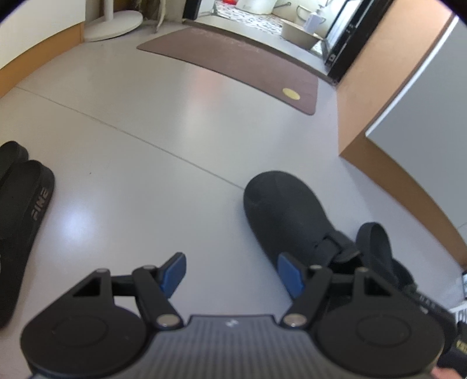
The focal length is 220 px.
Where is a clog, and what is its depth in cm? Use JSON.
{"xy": [289, 215], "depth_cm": 26.2}
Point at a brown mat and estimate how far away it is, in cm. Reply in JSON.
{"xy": [233, 61], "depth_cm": 56.7}
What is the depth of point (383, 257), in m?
0.321
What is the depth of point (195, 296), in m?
0.249
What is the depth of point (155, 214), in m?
0.284
